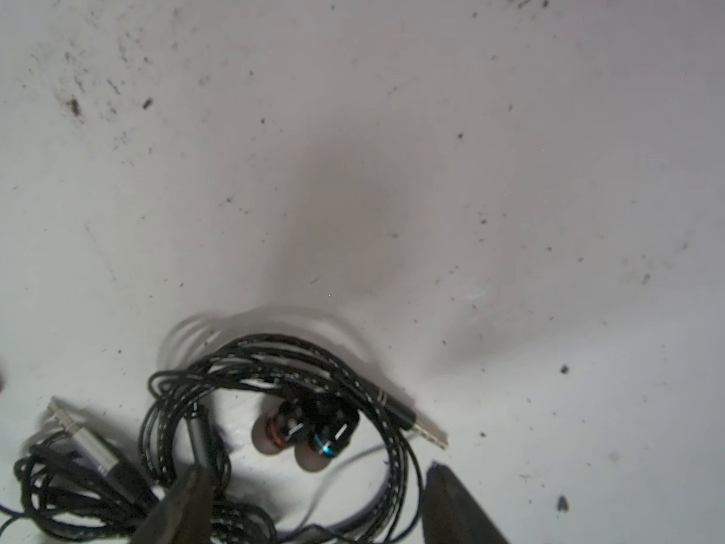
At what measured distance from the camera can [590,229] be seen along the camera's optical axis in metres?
0.11

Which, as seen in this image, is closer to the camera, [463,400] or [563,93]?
[563,93]

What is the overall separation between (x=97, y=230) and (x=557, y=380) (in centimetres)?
14.0

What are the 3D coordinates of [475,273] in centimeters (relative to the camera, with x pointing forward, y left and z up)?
(11.6, -3.0, 0.0)

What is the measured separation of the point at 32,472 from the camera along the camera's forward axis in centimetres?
12.3

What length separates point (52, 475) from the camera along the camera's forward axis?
0.407 feet

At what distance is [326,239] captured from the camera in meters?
0.11

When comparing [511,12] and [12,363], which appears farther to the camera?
[12,363]

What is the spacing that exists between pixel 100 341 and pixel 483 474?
12.7 centimetres

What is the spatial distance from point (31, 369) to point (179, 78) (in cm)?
10.1

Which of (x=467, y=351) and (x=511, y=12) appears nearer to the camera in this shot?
(x=511, y=12)

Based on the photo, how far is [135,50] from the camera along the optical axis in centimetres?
9.6

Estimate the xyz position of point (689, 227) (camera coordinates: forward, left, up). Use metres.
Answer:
(0.114, -0.082, 0.011)

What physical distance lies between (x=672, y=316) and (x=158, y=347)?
0.15 m

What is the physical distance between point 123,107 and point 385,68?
71mm

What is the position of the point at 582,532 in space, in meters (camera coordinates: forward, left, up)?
(0.140, -0.068, -0.077)

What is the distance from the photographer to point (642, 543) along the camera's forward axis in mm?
142

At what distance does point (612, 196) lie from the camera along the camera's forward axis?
0.11 metres

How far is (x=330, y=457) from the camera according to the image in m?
0.12

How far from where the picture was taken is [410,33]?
9.9 centimetres

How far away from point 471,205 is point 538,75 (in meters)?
0.03
